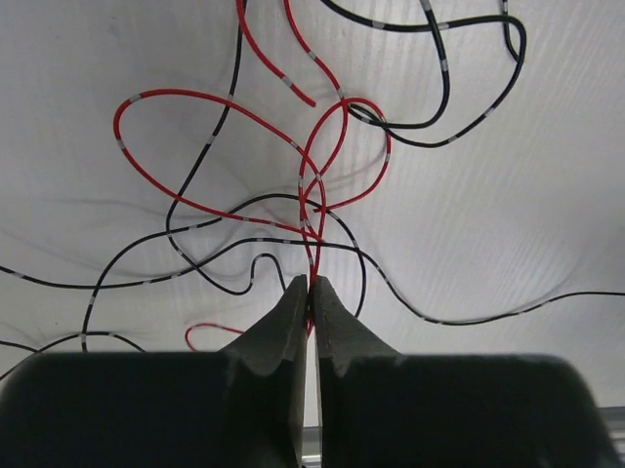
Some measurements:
Can you estimate how far the surface at (x=167, y=116) is from the surface at (x=47, y=260)? Use centimeters.

9cm

Quick one: depth of the surface at (x=47, y=260)? Use centimeters.

16cm

Figure out whether the surface at (x=345, y=121) or the surface at (x=160, y=272) is nearer the camera.

the surface at (x=345, y=121)

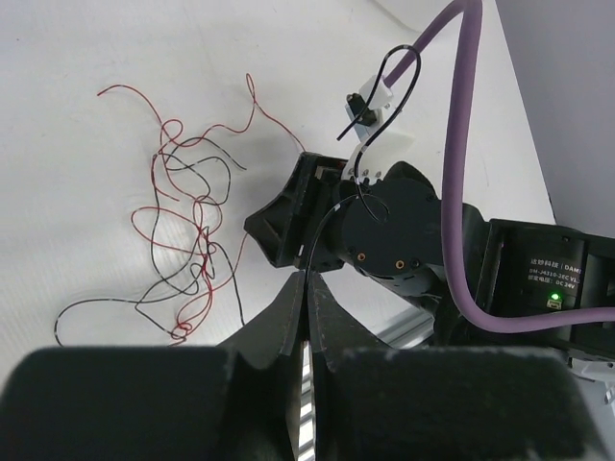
Can you estimate how far the surface at (x=431, y=321) is from the surface at (x=497, y=175)? Use centimeters.

26cm

Quick one: depth of the surface at (x=497, y=175)? Use centimeters.

57cm

Figure out whether the surface at (x=527, y=217) or the surface at (x=431, y=321) is nearer the camera.

the surface at (x=431, y=321)

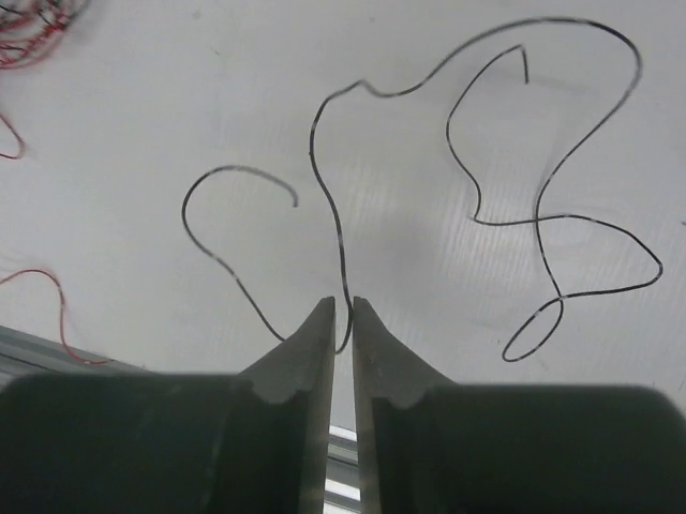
Can you estimate how far the surface at (x=180, y=229) is from the surface at (x=639, y=478)? Use centimeters.

30cm

Quick one: depth of the surface at (x=220, y=193)? Use centimeters.

29cm

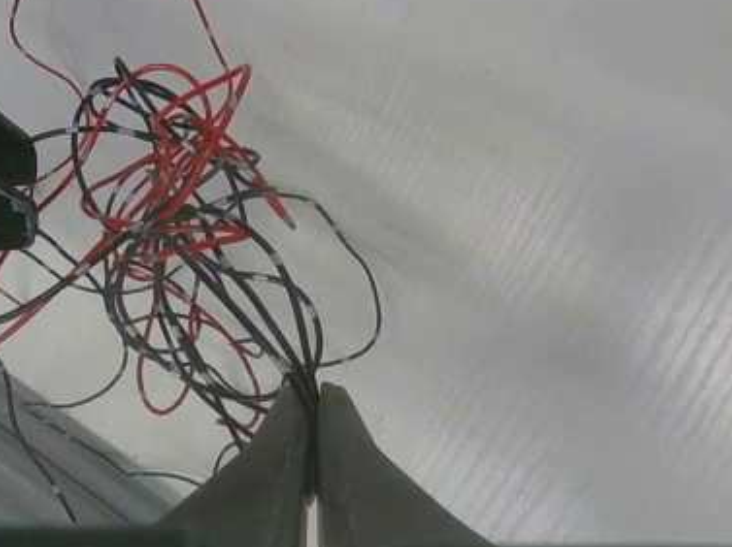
Can you estimate how far the surface at (x=633, y=32) is from the surface at (x=177, y=454)? Use centimeters.

23cm

Quick one: depth of the surface at (x=604, y=532)? Use centimeters.

26cm

